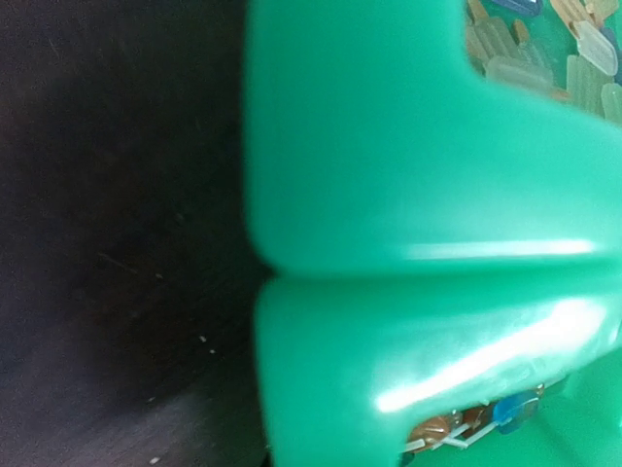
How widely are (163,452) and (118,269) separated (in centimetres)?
7.3

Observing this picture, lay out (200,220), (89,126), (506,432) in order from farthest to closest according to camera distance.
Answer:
(506,432)
(200,220)
(89,126)

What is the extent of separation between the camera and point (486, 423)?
0.114 m

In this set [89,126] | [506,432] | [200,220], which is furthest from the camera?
[506,432]

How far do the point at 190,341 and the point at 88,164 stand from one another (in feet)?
0.190

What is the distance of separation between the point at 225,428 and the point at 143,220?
0.265 ft

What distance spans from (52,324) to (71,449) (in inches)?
2.01

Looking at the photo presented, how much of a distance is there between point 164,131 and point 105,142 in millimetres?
16

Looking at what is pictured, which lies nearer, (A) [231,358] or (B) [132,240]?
(B) [132,240]

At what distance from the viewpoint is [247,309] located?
0.320 feet

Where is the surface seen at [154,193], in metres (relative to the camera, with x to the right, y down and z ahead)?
(-0.042, -0.013, 0.076)

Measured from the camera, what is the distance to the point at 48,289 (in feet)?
0.215

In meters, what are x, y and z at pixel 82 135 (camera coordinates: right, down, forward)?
(-0.058, -0.026, 0.062)

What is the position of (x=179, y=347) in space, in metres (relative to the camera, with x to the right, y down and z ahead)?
(-0.042, 0.031, 0.089)

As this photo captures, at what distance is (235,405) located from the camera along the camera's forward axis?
0.104 m

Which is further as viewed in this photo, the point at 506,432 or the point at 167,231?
the point at 506,432

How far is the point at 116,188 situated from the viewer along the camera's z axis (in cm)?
7.0

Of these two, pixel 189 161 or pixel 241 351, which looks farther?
pixel 241 351

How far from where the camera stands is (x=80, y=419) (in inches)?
2.99

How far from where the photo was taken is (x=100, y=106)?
63 mm

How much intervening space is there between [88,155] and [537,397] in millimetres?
186

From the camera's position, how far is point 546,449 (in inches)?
4.04

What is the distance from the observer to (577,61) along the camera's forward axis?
8.8cm
